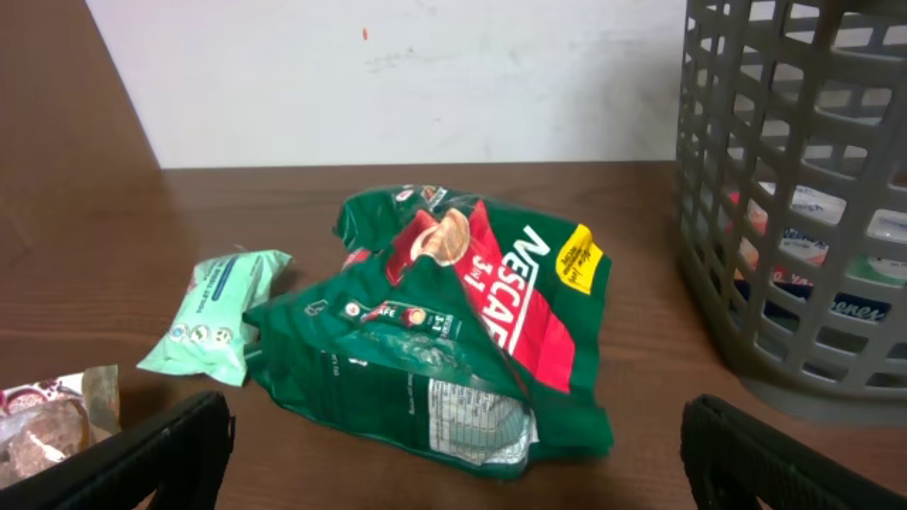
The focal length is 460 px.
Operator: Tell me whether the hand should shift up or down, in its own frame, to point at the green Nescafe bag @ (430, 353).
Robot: down
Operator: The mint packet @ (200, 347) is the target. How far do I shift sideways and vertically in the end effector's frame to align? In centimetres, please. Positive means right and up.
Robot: (-18.2, -13.0)
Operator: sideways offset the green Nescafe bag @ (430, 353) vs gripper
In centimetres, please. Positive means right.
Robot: -1.3
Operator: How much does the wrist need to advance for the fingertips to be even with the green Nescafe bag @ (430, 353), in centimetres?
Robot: 11.7
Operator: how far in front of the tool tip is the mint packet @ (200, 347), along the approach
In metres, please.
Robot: 0.193
